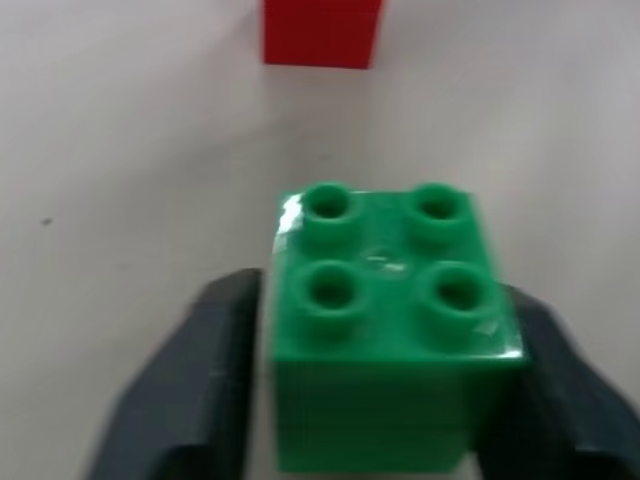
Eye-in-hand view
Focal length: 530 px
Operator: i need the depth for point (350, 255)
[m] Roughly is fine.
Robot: 0.08
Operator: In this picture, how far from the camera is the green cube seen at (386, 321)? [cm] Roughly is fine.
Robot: 7
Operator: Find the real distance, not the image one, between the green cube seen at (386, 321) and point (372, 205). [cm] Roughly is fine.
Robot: 2
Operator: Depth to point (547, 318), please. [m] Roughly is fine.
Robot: 0.08
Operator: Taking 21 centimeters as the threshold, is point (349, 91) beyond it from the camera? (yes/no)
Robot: No.
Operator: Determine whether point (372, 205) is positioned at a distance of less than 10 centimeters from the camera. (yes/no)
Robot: Yes.
